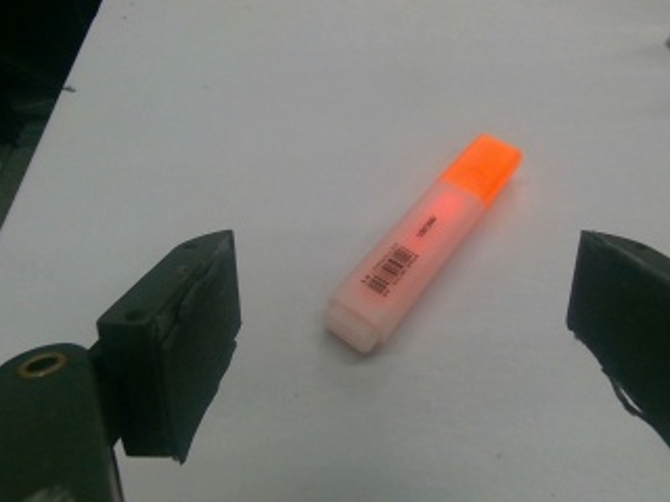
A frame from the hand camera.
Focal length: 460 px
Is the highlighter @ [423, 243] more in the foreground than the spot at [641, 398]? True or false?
false
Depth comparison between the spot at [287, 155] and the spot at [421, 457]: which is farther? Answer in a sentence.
The spot at [287, 155] is further.
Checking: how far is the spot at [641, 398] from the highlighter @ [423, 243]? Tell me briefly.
Just about 103 millimeters.
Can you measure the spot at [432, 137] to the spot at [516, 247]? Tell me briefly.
Around 78 millimeters.
